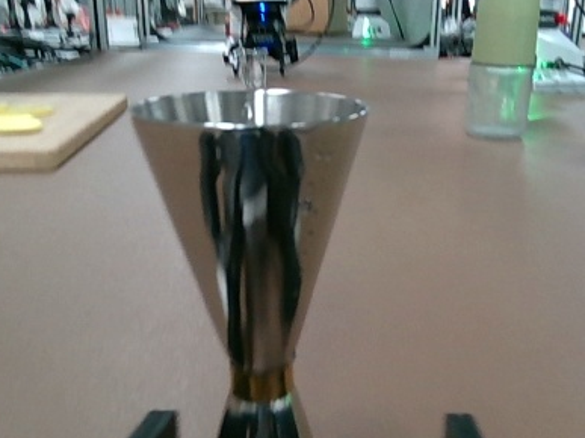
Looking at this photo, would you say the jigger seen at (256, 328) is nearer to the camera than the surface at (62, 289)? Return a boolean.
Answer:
True
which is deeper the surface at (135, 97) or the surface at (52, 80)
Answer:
The surface at (52, 80)
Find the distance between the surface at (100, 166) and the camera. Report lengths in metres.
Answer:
Roughly 0.517 m
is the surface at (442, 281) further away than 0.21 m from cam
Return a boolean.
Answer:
True
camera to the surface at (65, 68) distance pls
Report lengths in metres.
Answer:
Roughly 1.292 m
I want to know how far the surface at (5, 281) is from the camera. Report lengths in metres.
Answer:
Roughly 0.306 m
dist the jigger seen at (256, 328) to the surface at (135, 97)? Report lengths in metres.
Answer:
Roughly 0.843 m
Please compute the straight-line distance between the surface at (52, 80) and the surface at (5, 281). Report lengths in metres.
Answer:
Roughly 0.869 m
